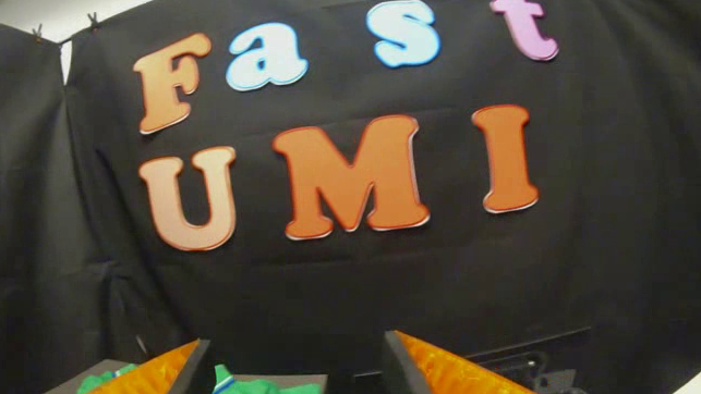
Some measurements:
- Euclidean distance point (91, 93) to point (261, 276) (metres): 1.047
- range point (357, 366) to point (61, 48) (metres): 1.837
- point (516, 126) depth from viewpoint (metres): 0.899
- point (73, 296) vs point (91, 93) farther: point (91, 93)
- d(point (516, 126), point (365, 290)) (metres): 0.666
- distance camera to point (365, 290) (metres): 0.965
